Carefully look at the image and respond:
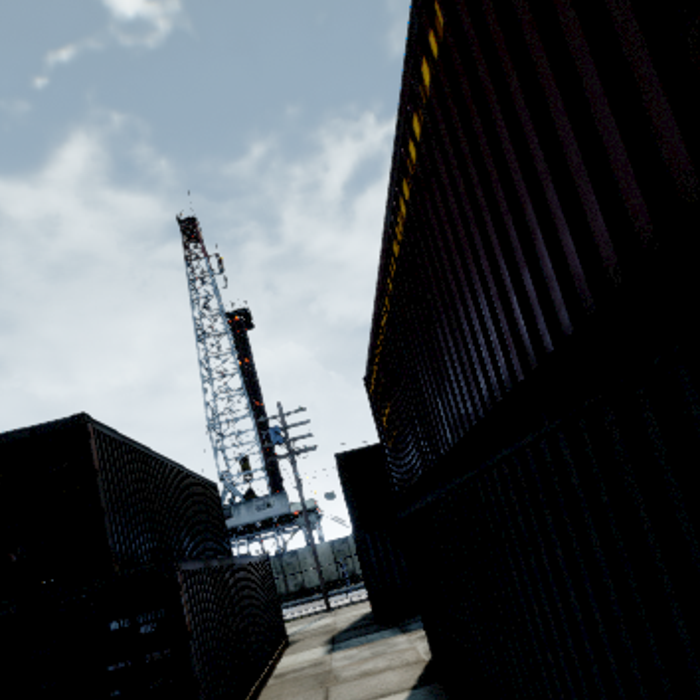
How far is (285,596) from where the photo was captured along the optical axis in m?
42.2

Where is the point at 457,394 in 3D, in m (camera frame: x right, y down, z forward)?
(1.01, 0.47, 5.93)

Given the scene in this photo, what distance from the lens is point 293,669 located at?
48.1 feet

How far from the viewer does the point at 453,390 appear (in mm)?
6147

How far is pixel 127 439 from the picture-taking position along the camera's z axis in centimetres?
1350

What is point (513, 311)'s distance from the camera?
410 cm

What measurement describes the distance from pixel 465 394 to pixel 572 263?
8.71ft

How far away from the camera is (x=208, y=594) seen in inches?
422

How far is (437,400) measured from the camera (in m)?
6.88

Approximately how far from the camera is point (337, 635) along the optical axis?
61.5 feet

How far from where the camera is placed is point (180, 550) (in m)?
15.4

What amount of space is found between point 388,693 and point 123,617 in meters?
4.59

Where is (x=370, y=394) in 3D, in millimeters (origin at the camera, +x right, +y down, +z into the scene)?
(453, 1076, 13671)

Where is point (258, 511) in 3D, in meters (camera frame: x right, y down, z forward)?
(-7.10, 12.78, 47.58)
